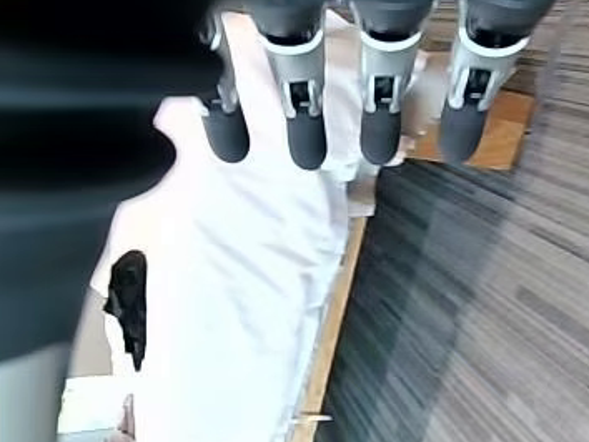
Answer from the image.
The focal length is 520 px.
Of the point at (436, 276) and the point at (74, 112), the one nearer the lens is the point at (74, 112).
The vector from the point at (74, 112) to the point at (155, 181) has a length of 3.3 centimetres.
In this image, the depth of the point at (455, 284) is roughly 99.9 centimetres.
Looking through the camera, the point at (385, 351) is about 120.1 centimetres away.
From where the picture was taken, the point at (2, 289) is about 8.2 centimetres away.
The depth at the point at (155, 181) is 10.5 centimetres.
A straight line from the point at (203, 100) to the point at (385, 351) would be 108.7 centimetres long.
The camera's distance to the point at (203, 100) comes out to 20.1 centimetres.
